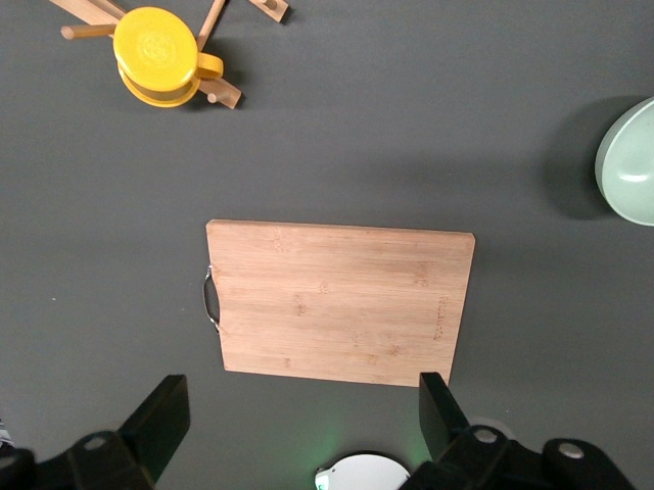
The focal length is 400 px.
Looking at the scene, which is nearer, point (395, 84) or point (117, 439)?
point (117, 439)

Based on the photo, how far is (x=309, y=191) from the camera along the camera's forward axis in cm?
47.7

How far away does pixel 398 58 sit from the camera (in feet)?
1.340

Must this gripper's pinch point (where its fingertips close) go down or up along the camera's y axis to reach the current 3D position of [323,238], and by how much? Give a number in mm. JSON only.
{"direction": "up", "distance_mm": 76}

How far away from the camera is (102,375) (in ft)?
2.089

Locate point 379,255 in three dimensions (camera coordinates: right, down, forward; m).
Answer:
(0.061, 0.008, 0.488)

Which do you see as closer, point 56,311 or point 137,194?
point 137,194

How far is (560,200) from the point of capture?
45.3 centimetres

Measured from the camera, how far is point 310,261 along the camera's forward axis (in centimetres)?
50.1

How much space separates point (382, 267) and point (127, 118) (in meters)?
0.352

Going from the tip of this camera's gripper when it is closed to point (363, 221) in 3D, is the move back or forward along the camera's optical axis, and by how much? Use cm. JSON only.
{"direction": "forward", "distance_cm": 32.1}

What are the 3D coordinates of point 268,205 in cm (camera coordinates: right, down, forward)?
(-7.6, -5.4, 48.9)

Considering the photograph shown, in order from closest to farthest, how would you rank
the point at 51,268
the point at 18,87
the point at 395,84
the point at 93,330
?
1. the point at 395,84
2. the point at 18,87
3. the point at 51,268
4. the point at 93,330

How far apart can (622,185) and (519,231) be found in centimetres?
11.1

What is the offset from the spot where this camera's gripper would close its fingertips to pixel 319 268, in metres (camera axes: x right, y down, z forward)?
(-0.003, -0.037, 0.339)

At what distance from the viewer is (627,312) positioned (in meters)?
0.504

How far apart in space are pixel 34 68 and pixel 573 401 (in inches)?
32.32

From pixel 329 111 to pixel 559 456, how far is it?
0.401m

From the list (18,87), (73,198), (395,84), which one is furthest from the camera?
(73,198)

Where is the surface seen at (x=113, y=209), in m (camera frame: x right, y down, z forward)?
(-0.281, -0.052, 0.512)

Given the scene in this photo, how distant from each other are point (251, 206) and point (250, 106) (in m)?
0.118

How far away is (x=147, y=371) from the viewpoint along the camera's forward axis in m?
0.624

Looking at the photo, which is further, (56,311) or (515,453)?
(56,311)

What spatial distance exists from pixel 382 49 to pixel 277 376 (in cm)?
46.3

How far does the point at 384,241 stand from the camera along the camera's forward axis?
480 millimetres

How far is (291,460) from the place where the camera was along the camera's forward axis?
67.8 cm

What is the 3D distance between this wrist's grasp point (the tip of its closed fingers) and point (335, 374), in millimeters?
426
